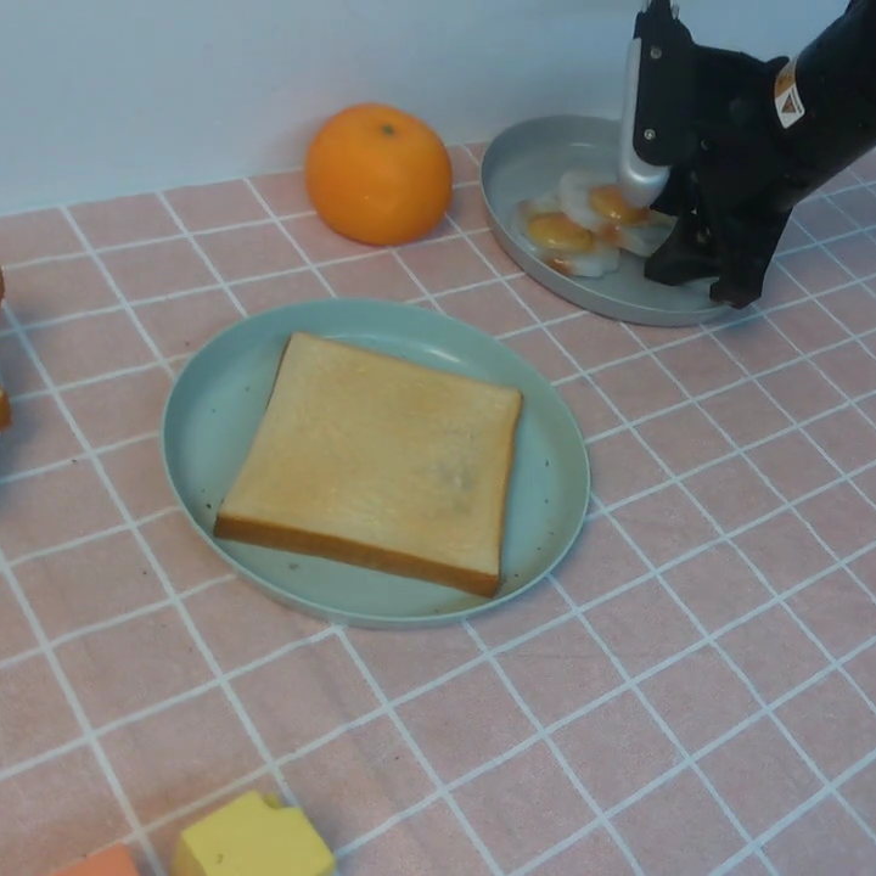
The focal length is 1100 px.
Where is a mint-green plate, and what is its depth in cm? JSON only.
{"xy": [214, 409], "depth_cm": 52.4}
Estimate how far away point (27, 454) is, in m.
0.482
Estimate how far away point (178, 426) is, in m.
0.502
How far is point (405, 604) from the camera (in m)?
0.486
